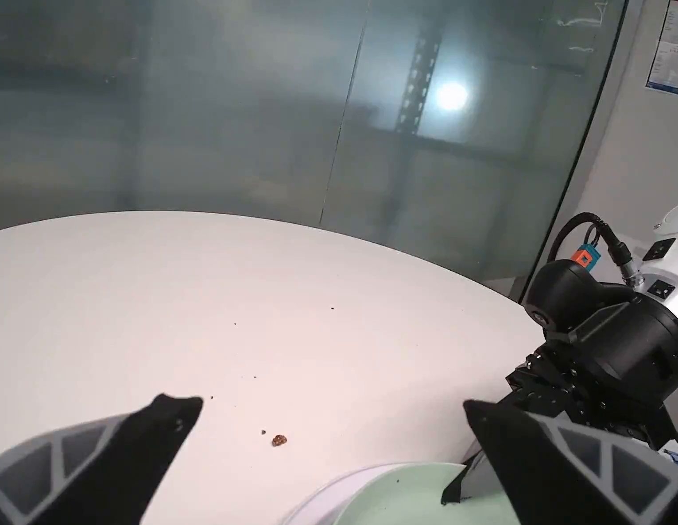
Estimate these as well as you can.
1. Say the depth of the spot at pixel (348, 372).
17.1 inches
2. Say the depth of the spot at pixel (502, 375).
19.9 inches
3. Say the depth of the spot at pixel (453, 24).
45.1 inches
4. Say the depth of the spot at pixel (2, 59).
24.1 inches
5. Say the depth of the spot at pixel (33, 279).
17.5 inches
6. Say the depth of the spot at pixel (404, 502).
9.4 inches
